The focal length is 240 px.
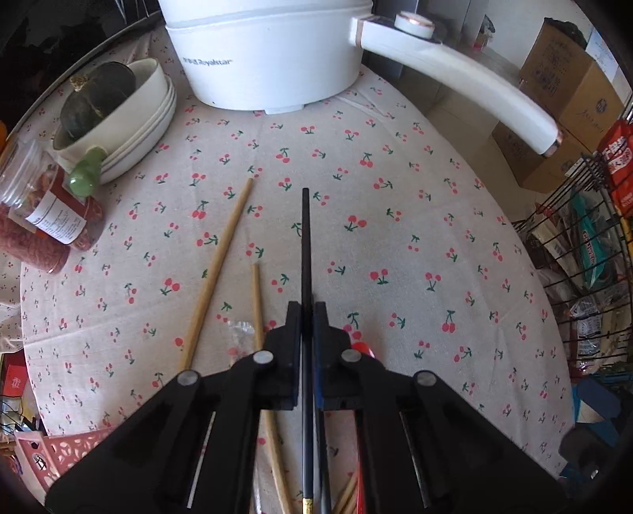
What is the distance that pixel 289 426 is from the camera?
0.421ft

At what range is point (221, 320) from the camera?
0.155 metres

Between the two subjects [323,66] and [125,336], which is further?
[323,66]

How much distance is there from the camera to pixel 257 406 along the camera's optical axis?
2.51 inches

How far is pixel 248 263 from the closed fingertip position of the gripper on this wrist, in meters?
0.062

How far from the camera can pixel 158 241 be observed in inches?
6.89

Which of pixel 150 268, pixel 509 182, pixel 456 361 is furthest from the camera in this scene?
pixel 509 182

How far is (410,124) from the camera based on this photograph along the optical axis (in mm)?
224

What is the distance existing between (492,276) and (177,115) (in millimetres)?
369

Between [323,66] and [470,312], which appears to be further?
[323,66]

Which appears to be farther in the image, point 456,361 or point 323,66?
point 323,66

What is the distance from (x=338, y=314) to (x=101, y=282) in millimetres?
205

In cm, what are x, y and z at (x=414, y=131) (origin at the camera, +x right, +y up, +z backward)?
(11.7, 12.6, -22.1)

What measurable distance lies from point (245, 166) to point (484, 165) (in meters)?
0.803

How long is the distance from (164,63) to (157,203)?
35.3 cm

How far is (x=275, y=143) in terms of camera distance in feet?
0.691

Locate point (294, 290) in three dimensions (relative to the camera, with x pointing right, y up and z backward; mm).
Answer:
(-7, -28, -164)

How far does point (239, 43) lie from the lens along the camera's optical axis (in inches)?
5.42

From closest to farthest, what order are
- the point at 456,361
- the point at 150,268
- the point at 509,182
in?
1. the point at 456,361
2. the point at 150,268
3. the point at 509,182

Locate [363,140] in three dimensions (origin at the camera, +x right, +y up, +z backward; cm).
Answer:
(5.5, 10.3, -21.3)

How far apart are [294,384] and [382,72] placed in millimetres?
438

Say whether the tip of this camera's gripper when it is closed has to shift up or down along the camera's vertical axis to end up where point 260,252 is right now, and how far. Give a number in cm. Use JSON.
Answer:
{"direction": "up", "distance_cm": 3.2}

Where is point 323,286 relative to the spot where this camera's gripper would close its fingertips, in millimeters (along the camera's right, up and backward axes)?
(12, 9, -34)

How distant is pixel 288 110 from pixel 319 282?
18.1 cm

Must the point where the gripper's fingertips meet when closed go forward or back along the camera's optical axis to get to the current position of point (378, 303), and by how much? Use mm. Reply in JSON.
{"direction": "forward", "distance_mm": 29}

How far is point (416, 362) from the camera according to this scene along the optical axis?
143mm

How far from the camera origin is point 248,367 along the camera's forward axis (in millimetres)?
74
